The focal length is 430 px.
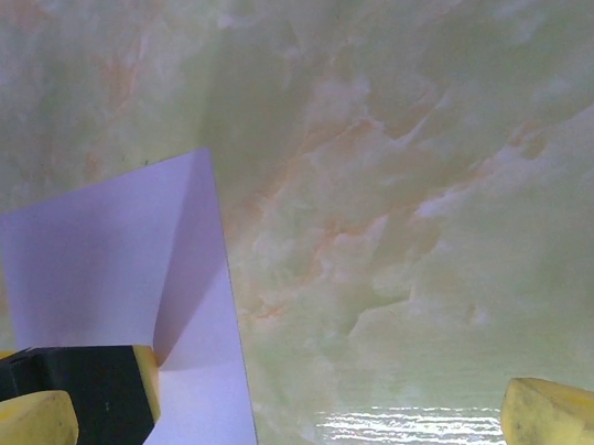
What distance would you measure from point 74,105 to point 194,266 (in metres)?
0.117

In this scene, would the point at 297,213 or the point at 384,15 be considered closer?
the point at 384,15

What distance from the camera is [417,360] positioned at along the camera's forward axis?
0.472 ft

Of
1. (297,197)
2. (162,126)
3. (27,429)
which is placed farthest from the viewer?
(162,126)

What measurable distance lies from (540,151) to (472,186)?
0.020 m

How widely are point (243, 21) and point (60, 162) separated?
0.140 meters

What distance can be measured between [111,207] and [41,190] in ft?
0.220

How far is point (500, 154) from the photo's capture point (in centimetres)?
12.8

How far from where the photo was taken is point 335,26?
0.493 feet

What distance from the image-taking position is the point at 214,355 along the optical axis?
190 millimetres

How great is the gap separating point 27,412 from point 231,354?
112 millimetres

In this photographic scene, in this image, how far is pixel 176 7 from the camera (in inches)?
7.30

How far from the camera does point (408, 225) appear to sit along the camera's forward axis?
14.2 centimetres

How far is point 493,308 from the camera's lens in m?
0.131

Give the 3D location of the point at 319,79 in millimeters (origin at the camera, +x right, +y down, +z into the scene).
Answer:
(8, -51, 155)

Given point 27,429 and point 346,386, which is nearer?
point 27,429

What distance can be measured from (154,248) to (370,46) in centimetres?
13.1

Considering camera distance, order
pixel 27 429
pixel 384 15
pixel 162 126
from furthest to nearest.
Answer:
pixel 162 126 > pixel 384 15 > pixel 27 429

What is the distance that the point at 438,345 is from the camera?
0.140 m

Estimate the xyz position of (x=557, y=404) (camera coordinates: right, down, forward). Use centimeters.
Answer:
(4.7, 3.3, 7.7)

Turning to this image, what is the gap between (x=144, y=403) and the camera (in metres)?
0.170

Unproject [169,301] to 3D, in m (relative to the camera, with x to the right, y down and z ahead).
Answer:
(-0.061, 0.038, 0.202)

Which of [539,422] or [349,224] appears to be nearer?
[539,422]
